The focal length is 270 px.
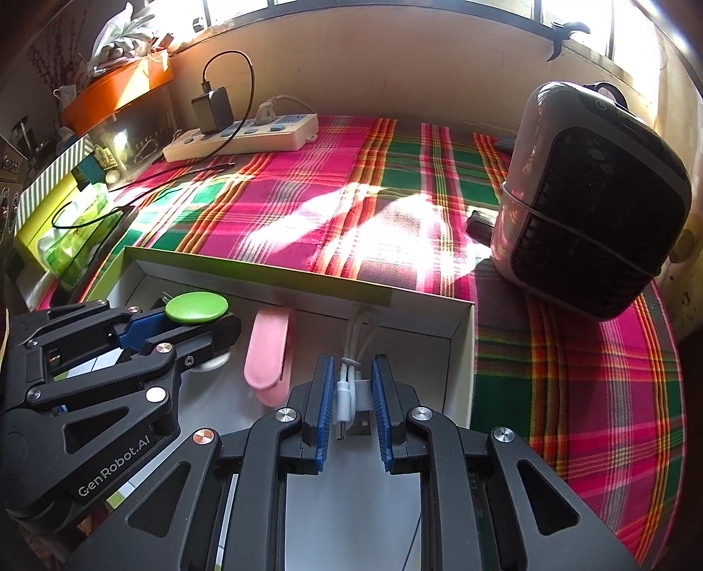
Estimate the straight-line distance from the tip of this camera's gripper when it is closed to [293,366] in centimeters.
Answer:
3.0

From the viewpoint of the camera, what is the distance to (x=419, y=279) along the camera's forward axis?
0.537ft

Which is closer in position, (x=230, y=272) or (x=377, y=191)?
(x=230, y=272)

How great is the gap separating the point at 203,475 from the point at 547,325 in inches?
7.35

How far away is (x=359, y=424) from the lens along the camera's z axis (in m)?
0.111

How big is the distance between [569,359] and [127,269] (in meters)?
0.321

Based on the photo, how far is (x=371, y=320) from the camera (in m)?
0.137

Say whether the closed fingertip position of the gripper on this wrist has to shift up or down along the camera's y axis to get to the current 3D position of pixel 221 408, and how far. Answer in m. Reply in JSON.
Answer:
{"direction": "down", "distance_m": 0.023}

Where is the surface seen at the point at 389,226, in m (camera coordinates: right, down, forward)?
(0.030, -0.050, 0.193)

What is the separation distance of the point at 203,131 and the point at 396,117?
0.298 metres

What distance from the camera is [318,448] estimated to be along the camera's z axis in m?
0.071

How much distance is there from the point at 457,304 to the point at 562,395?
9.3 centimetres

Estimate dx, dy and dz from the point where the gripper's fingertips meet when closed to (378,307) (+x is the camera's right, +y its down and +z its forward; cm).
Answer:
(1.3, -3.1, 0.0)

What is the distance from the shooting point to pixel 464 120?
1.075 ft

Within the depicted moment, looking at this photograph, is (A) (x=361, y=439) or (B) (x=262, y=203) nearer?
(A) (x=361, y=439)

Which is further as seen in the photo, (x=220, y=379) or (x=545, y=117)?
(x=220, y=379)

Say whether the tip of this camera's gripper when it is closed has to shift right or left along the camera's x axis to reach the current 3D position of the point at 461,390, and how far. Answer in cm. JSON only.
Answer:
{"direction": "right", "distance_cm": 4.4}

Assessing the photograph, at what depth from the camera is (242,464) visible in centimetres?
5.7

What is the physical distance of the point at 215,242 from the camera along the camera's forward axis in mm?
195

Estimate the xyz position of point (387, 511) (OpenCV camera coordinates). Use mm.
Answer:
(17, 96, 91)

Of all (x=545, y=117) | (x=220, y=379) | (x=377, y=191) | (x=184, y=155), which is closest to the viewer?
(x=545, y=117)

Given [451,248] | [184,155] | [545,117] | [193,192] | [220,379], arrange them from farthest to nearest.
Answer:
[184,155]
[193,192]
[451,248]
[220,379]
[545,117]

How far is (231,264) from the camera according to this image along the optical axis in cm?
13.5

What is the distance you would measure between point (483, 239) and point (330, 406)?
0.160 meters

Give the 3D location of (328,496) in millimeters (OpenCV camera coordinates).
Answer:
(-9, 90, 97)

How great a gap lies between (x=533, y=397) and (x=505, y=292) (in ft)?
0.229

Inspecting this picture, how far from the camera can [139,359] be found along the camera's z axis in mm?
78
